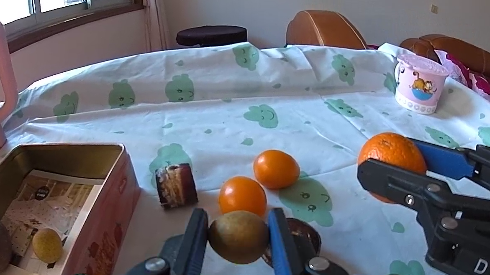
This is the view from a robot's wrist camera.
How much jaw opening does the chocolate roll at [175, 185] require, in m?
0.029
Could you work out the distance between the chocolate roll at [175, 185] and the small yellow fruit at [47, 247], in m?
0.112
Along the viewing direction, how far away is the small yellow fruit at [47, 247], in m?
0.138
